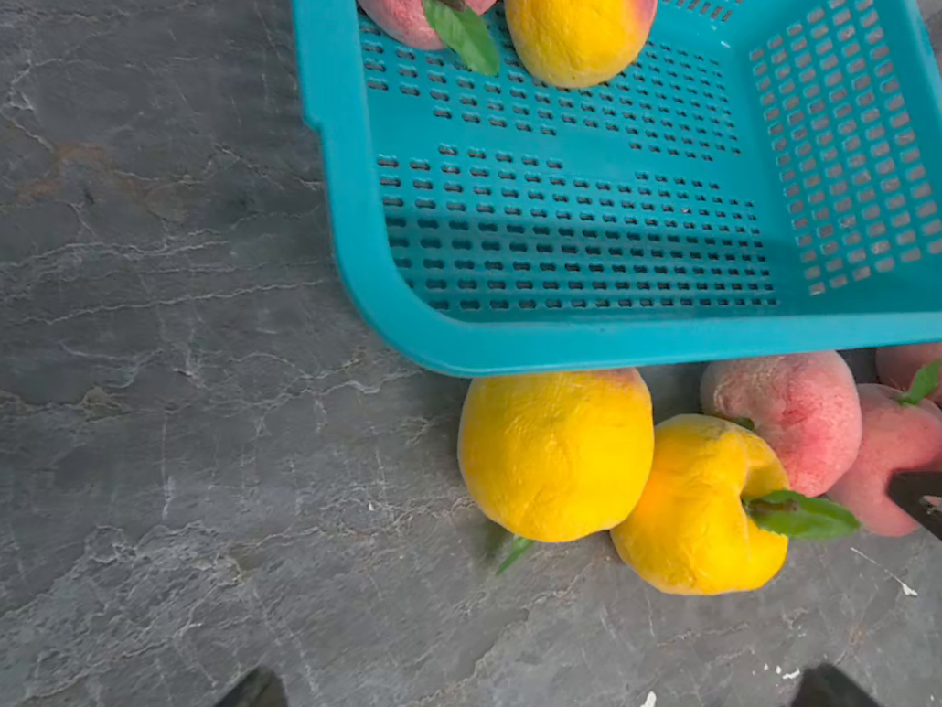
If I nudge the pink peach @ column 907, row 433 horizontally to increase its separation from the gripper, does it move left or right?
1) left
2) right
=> 2) right
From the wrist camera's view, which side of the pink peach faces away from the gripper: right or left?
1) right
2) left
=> 1) right
